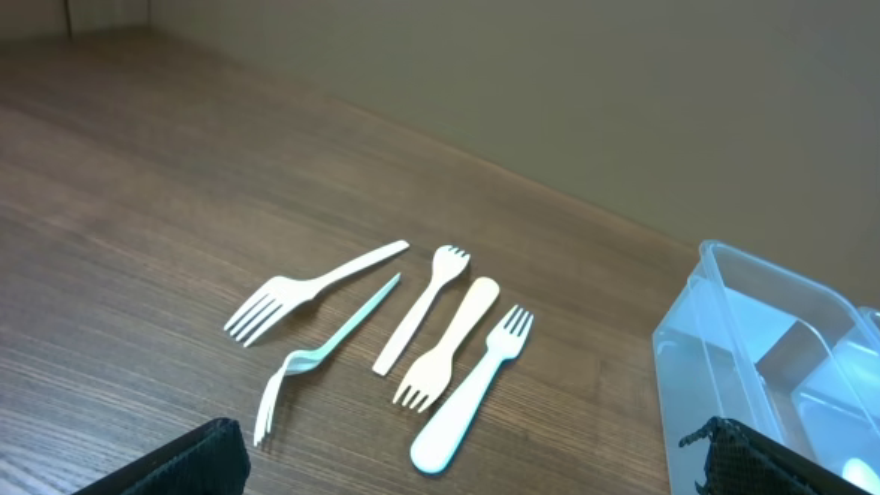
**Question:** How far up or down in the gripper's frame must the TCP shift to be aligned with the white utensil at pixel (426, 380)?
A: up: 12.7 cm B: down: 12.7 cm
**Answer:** B: down: 12.7 cm

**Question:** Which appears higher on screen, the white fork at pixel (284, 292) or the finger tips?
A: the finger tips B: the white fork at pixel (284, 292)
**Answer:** B: the white fork at pixel (284, 292)

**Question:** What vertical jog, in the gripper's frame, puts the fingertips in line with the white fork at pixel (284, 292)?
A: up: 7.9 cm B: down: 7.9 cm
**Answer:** B: down: 7.9 cm

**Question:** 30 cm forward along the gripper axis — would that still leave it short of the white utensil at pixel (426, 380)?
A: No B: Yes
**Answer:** A: No

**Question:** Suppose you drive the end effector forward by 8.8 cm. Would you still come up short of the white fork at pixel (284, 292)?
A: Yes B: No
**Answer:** A: Yes

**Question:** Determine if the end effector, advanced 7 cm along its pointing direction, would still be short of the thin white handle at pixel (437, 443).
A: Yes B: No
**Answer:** A: Yes

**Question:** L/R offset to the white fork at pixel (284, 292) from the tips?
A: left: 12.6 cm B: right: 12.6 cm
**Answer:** A: left: 12.6 cm

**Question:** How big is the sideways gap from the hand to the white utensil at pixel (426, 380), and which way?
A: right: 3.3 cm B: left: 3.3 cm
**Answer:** B: left: 3.3 cm

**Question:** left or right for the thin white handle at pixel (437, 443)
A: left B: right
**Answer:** A: left

